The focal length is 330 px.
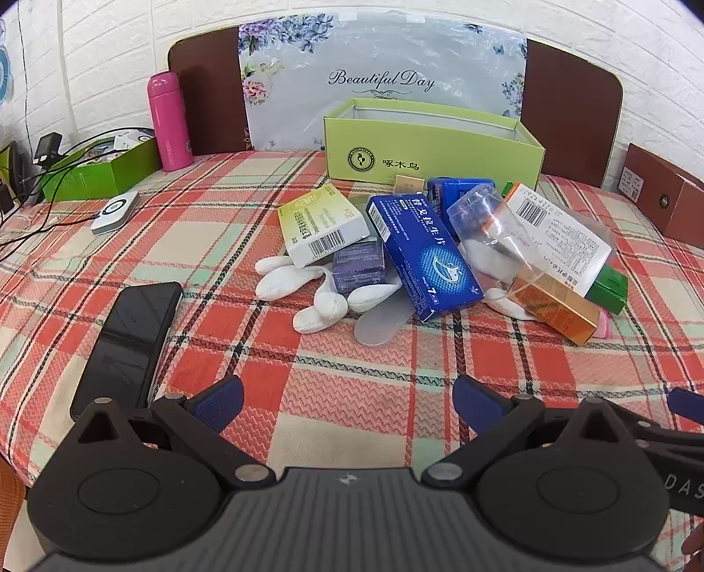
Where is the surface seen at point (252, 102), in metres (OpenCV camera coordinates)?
(-0.170, -0.349, 0.495)

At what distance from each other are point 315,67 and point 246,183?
238 millimetres

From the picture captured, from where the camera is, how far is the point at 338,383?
0.203m

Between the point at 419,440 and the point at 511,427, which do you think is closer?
the point at 511,427

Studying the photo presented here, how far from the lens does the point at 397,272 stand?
243 millimetres

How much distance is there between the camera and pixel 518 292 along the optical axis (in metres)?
0.237

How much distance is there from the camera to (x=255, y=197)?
0.396 meters

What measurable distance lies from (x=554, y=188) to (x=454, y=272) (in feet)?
1.160

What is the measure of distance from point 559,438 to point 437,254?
0.639 feet

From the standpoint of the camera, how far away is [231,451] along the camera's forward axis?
6.6cm

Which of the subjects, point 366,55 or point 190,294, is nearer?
point 190,294

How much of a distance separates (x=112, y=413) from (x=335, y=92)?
553mm

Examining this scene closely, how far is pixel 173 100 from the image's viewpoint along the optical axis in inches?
17.69

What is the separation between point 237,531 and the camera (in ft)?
0.137

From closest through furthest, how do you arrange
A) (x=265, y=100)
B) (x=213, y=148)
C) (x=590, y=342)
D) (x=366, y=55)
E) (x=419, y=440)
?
(x=419, y=440)
(x=590, y=342)
(x=366, y=55)
(x=265, y=100)
(x=213, y=148)

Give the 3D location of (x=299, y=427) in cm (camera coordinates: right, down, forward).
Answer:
(-2.8, 7.6, 18.1)

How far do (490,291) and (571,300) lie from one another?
0.231ft

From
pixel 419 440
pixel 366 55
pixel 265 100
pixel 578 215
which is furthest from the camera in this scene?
pixel 265 100

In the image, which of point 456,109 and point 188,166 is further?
point 188,166

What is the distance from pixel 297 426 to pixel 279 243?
197mm

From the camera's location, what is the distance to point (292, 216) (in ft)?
1.001

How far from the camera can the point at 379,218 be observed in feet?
0.836

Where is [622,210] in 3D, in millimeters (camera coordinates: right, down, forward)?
(467, -147, 393)
